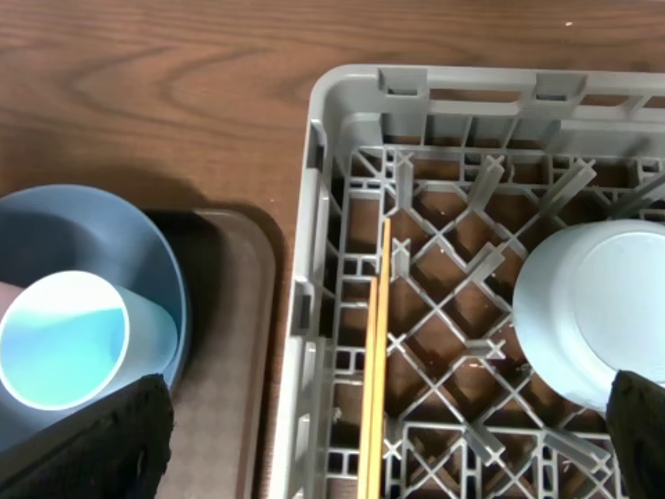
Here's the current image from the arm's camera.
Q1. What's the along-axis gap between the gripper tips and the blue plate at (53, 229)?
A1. Approx. 9.7 inches

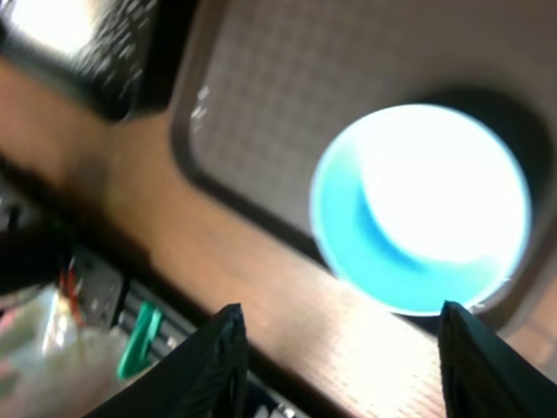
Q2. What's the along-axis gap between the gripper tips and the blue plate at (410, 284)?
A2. Approx. 5.7 inches

